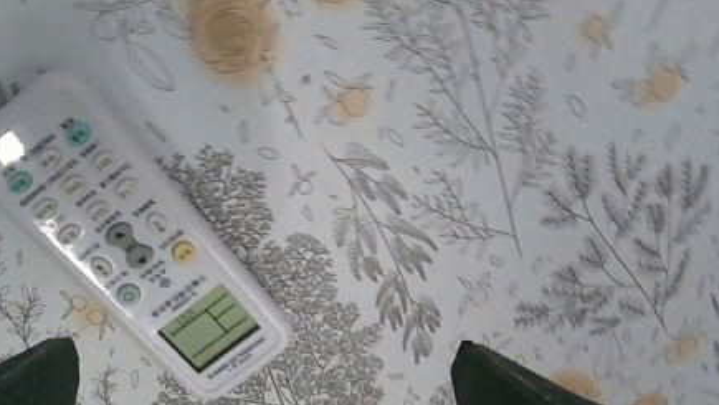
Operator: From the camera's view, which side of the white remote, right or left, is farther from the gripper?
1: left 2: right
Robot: 1
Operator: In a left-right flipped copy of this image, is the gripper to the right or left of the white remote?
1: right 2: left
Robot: 2
